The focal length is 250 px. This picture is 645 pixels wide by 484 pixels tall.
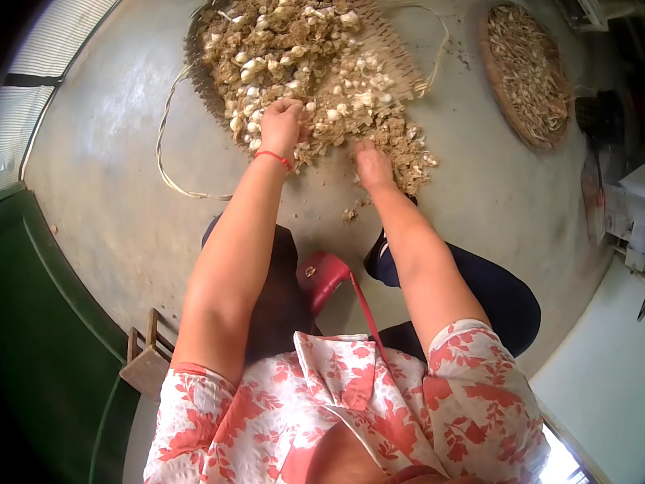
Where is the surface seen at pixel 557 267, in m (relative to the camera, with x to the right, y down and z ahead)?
(1.164, 0.134, 0.820)

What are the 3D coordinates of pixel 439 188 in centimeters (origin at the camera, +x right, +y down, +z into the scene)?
(32.0, -14.8, 62.1)

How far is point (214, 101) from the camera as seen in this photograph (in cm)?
39.4

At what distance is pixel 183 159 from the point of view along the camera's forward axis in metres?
0.489

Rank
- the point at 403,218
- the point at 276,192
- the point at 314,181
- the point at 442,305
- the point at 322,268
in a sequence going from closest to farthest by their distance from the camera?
the point at 442,305
the point at 276,192
the point at 403,218
the point at 322,268
the point at 314,181

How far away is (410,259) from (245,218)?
0.211 m

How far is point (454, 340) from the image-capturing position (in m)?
0.203

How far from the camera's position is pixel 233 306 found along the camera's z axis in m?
0.253

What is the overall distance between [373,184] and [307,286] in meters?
0.234

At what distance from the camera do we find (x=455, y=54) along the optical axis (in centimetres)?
46.6

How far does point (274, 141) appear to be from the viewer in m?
0.304

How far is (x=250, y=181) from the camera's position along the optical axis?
286 mm

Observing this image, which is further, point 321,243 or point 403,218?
point 321,243

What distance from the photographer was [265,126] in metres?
0.319

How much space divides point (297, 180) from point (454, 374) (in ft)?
1.615

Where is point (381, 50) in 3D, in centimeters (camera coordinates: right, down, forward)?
(11.9, -42.5, 41.7)

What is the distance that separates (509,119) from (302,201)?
639mm

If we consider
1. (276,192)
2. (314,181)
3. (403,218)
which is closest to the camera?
(276,192)

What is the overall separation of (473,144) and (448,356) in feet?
2.096

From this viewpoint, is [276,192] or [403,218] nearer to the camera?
[276,192]

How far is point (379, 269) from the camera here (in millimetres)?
568

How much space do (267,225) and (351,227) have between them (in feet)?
1.143

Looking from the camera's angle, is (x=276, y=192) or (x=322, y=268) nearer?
(x=276, y=192)
